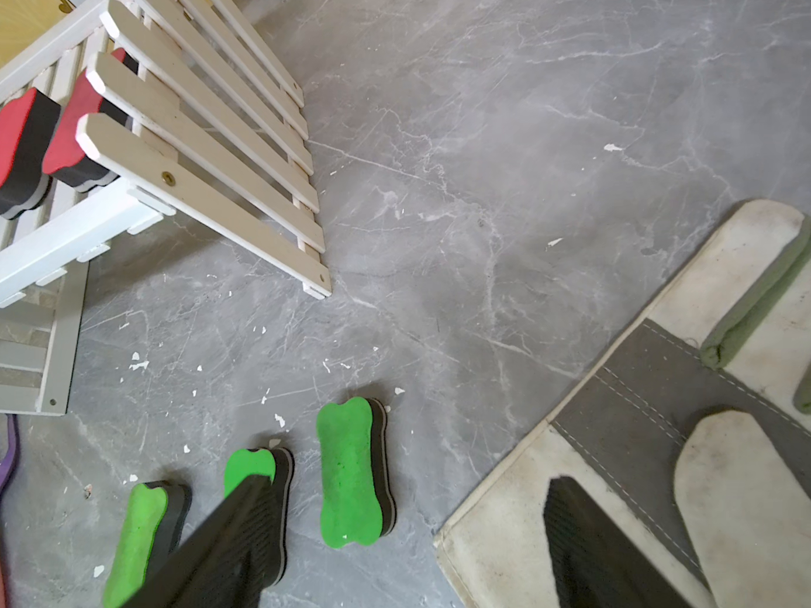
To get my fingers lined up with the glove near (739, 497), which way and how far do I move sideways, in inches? right by 5.7 in
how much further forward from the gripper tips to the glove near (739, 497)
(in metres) 0.050 m
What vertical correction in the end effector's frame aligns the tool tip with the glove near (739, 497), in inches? down by 2.7 in
